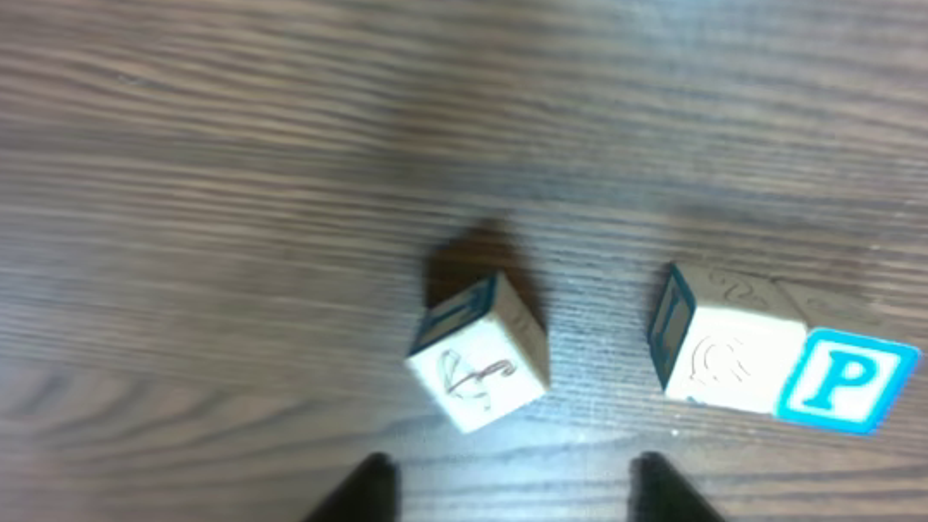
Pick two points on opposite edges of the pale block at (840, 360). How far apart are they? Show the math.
Actual span: about 4.0 cm
Edge pixels: (828, 427), (853, 297)
Apparent span = sqrt((853 - 828)^2 + (427 - 297)^2) = 132 px
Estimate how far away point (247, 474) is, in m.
0.218
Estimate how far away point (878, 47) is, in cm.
14.2
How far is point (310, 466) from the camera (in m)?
0.214
